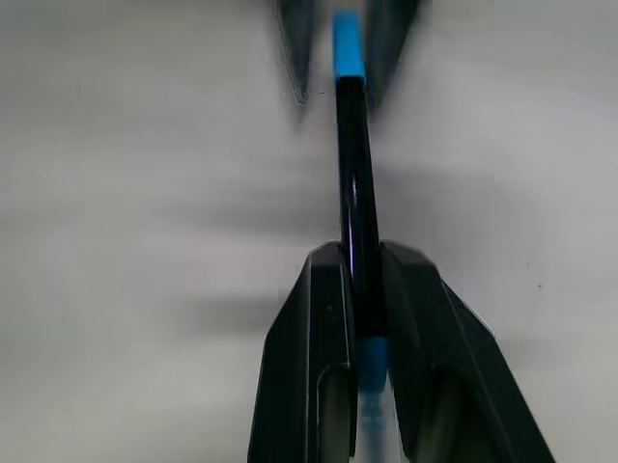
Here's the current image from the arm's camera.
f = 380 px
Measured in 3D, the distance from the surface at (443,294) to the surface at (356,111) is 2.3in.
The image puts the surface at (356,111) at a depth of 4.1in.
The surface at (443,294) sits 2.7in from the camera.
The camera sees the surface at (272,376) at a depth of 2.4in.
